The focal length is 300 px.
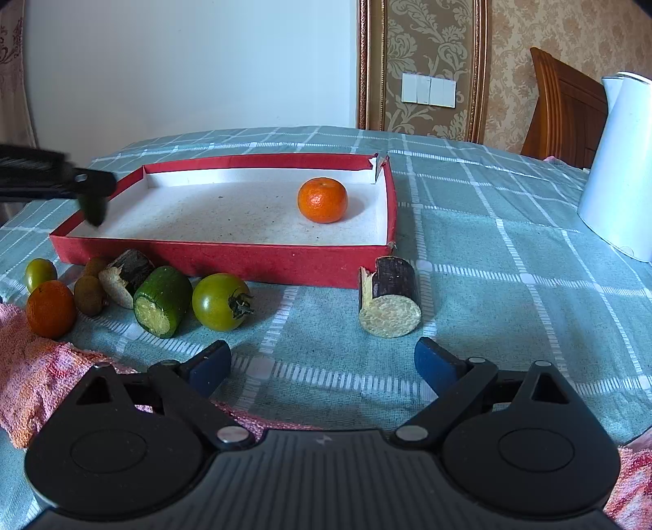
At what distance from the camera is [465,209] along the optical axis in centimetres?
30.2

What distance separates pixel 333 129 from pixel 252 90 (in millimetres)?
390

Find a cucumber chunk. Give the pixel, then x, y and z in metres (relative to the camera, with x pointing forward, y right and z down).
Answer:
(163, 302), at (0.157, -0.091, 0.017)

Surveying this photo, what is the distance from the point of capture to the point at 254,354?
159 millimetres

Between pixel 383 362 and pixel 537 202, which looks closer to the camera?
pixel 383 362

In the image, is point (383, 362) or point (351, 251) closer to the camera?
point (383, 362)

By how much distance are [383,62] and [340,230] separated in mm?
710

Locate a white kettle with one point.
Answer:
[615,163]

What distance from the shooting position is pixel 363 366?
15.3 centimetres

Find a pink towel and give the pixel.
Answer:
(33, 383)

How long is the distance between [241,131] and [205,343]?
61.0cm

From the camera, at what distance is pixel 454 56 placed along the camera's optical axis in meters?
0.677

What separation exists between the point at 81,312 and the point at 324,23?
931mm

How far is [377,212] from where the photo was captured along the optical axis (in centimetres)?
28.3

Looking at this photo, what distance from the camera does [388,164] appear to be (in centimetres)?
30.5

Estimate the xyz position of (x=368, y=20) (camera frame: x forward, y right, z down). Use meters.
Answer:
(0.610, 0.121, -0.677)

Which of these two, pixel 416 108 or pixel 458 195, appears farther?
pixel 416 108

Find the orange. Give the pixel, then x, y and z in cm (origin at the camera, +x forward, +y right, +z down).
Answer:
(323, 200), at (25.1, 0.0, -6.0)

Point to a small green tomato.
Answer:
(40, 273)

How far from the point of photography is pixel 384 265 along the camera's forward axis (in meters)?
0.171

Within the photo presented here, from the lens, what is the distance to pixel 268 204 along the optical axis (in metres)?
0.301

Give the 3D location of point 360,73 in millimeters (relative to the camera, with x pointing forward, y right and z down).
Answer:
(707, 103, -545)
